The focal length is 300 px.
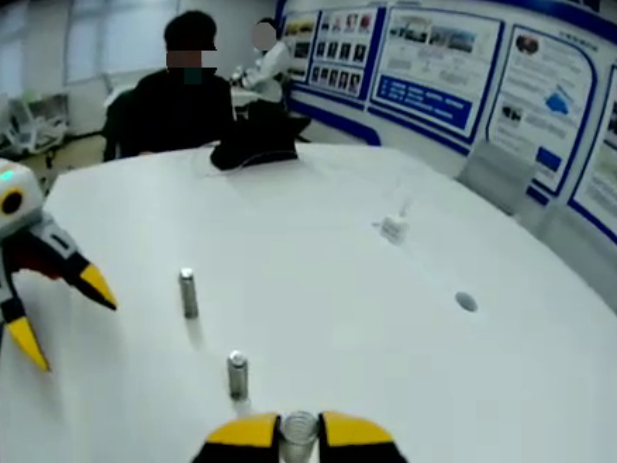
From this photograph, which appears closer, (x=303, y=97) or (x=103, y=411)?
(x=103, y=411)

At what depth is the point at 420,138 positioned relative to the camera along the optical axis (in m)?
2.302

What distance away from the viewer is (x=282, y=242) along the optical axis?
1.390 feet

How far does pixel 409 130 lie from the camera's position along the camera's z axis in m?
2.390

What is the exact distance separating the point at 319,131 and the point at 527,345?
11.315 feet

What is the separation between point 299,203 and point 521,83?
6.451 ft

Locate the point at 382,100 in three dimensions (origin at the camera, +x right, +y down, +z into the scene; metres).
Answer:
(0.691, -1.255, 2.556)

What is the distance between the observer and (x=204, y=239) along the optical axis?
1.304 feet

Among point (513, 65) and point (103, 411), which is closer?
point (103, 411)

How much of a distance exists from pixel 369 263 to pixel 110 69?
14.799 feet

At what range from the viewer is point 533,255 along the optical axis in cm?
60.1

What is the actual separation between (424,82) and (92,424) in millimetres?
2682

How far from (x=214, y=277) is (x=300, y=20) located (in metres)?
4.270

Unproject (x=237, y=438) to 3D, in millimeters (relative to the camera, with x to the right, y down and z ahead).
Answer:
(-21, 61, 71)

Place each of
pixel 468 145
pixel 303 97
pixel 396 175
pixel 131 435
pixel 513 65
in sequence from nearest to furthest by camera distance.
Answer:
pixel 131 435
pixel 396 175
pixel 513 65
pixel 468 145
pixel 303 97

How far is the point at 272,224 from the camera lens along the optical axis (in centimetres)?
46.3

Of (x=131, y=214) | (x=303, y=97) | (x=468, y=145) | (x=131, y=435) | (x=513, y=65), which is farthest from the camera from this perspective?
(x=303, y=97)

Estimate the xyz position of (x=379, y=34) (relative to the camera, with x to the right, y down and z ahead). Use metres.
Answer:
(0.687, -1.949, 2.368)

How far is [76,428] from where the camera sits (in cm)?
14.5

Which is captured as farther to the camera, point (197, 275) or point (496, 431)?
point (197, 275)

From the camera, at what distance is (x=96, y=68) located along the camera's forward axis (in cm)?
286.7

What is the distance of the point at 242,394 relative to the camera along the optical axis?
0.210 meters

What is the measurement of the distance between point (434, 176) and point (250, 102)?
5.347 feet
